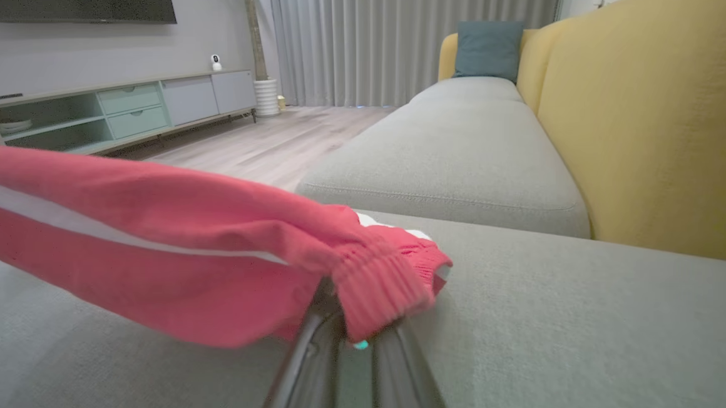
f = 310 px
more distant of the television seen at (77, 0) / the spot at (201, 87)	the spot at (201, 87)
more distant of the spot at (199, 126) / the low cabinet seen at (122, 106)	the spot at (199, 126)
more distant of the spot at (94, 320) / the spot at (69, 69)	the spot at (69, 69)
the spot at (453, 92) depth estimate	1.60 metres
the spot at (43, 69) distance from viewpoint	1.78 metres
the spot at (28, 89) distance from lens	1.72 metres
est. distance the low cabinet seen at (122, 106) to the television seen at (77, 0)	0.69 metres
measured distance the spot at (43, 69) to the spot at (201, 87)	0.97 metres
